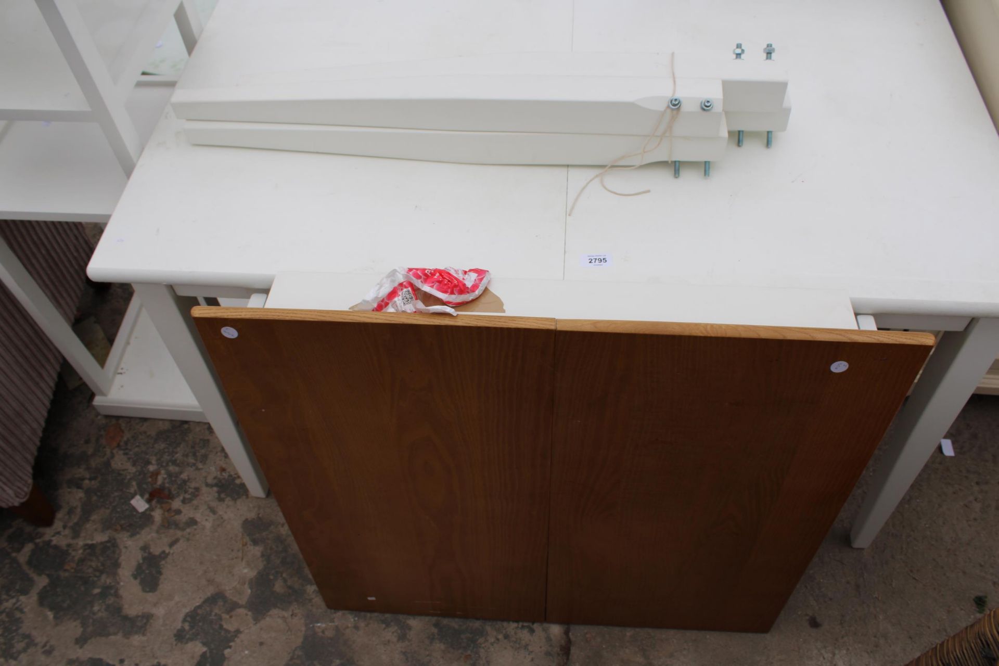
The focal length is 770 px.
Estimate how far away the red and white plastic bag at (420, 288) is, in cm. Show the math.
Edges: (350, 308), (490, 276)
Actual size ≈ 19.7 cm
Apparent size = √((490 - 350)² + (308 - 276)²) = 144 px
Depth = focal length · actual size / apparent size = 770 · 19.7 / 144 = 105.3 cm
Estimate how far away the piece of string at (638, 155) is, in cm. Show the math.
Edges: (674, 53), (567, 214)
Actual size ≈ 31.3 cm
Apparent size = √((674 - 567)² + (214 - 53)²) = 193 px
Depth = focal length · actual size / apparent size = 770 · 31.3 / 193 = 124.9 cm
